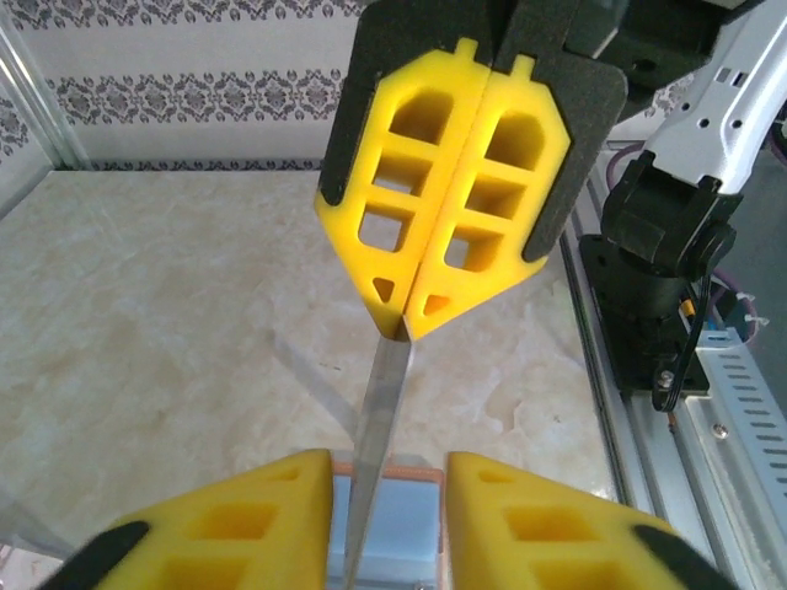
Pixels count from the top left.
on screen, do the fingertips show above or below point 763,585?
above
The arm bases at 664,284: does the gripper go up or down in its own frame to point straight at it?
down
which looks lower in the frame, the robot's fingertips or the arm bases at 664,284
the robot's fingertips
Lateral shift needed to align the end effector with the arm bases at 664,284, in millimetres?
right 228mm
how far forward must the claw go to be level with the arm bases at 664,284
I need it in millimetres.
295mm
